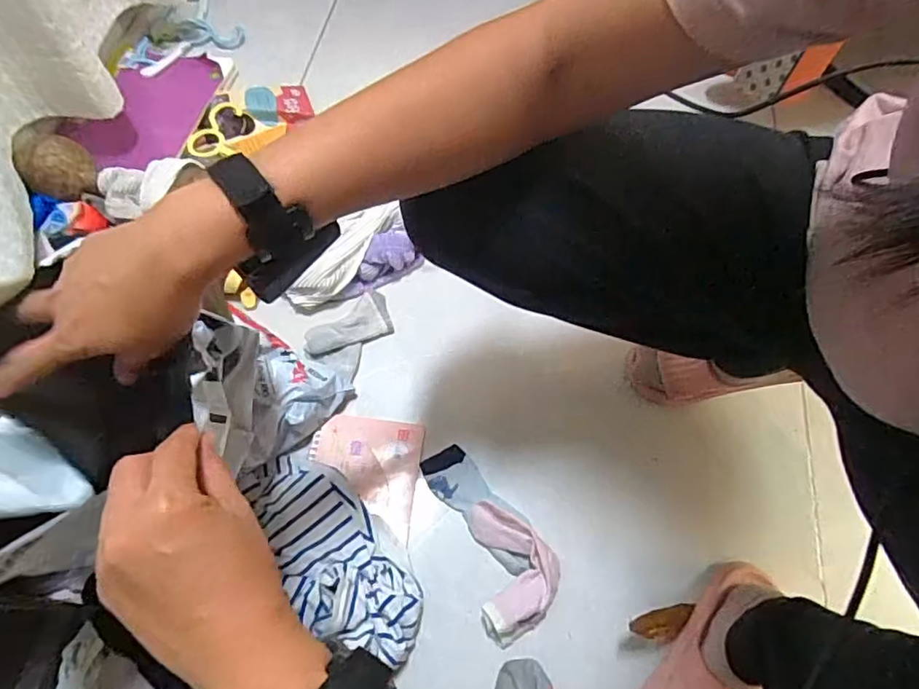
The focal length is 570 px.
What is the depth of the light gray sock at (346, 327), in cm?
74.2
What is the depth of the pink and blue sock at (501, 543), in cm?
62.8
